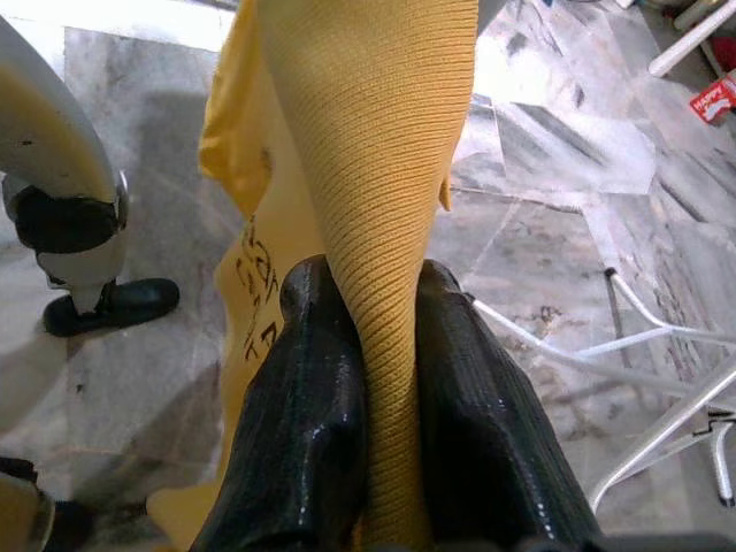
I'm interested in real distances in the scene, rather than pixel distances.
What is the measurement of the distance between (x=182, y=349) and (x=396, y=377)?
746 mm

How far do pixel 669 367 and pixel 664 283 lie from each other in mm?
243

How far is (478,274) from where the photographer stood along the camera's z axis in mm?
1023

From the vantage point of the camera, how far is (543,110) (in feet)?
4.404

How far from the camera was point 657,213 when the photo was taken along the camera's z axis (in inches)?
53.67

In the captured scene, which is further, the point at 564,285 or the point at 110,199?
the point at 564,285

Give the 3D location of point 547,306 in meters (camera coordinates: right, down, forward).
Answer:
(0.418, 0.079, 1.063)

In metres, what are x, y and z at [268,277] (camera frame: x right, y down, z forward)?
(-0.034, 0.002, 0.163)

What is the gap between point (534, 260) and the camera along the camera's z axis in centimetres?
110.2

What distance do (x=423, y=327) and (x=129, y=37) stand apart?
1.096 meters

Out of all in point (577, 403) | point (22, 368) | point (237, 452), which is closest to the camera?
point (237, 452)

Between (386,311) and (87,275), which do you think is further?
(87,275)

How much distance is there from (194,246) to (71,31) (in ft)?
1.624

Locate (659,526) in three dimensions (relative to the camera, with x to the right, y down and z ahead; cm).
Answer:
(58.4, 50.4, 91.9)

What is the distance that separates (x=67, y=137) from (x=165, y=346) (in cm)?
43.6

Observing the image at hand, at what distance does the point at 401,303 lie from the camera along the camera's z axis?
6.8 centimetres

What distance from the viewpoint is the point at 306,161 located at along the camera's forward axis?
0.081 metres

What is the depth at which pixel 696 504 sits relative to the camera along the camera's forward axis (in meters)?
0.974

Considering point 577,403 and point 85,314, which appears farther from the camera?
point 577,403

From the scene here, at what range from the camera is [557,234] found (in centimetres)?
116.7

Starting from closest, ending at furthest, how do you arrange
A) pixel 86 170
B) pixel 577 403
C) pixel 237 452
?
1. pixel 237 452
2. pixel 86 170
3. pixel 577 403

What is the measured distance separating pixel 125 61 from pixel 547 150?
1.044 metres

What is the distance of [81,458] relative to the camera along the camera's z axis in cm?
62.9
